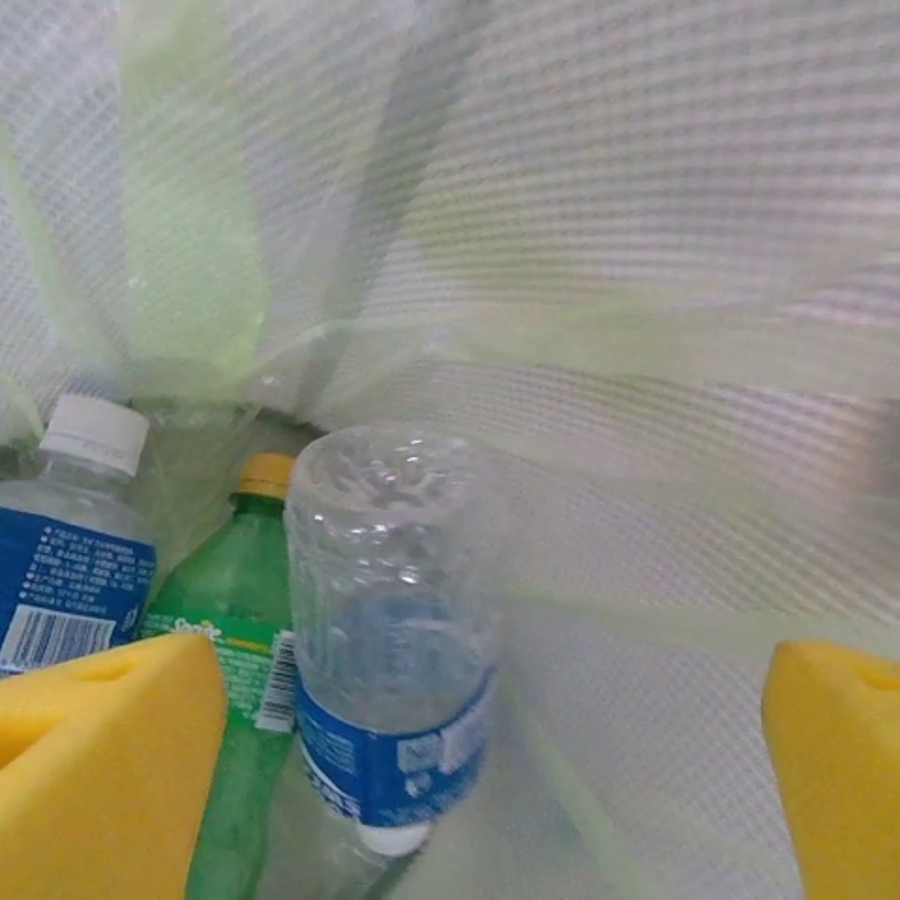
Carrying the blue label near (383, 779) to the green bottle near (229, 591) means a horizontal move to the left in the frame.
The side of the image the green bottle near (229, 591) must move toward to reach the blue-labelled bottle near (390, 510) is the right.
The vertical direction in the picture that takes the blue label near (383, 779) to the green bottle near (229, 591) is up.
